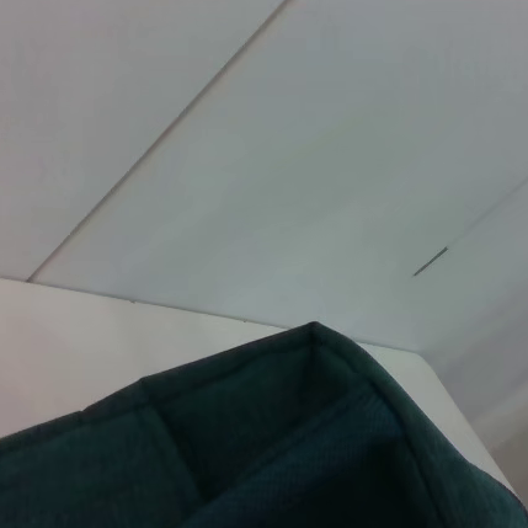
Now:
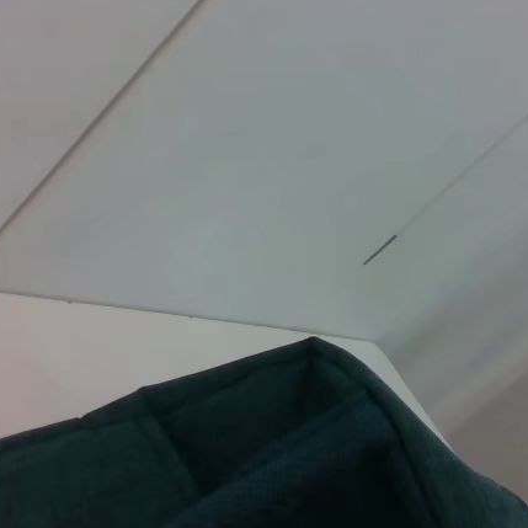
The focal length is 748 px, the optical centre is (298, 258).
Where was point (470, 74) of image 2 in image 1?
[525, 91]
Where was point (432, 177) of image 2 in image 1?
[484, 191]
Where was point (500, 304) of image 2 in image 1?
out of view
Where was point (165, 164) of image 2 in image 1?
[228, 172]
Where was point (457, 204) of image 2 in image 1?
[508, 219]
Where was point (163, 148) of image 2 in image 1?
[226, 157]
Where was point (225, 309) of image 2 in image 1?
[277, 314]
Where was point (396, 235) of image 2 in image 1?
[446, 247]
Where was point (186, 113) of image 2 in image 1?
[250, 125]
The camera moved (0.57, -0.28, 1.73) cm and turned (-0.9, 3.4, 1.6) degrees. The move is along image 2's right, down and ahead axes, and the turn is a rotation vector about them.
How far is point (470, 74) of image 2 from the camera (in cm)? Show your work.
Same point in image 1: (525, 91)
Lens distortion: small
With the camera's turn undone = (525, 91) rotated by (0.9, -3.4, -1.6) degrees = (473, 76)
Shift in x = 473 - 470 = 3 px, too small to triangulate
Depth by eye ≈ 53.5 cm
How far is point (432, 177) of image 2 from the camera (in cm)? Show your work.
Same point in image 1: (484, 191)
Lens distortion: small
With the camera's turn undone = (484, 191) rotated by (0.9, -3.4, -1.6) degrees = (436, 176)
Shift in x = 436 - 432 = 4 px, too small to triangulate
Depth by eye ≈ 63.8 cm
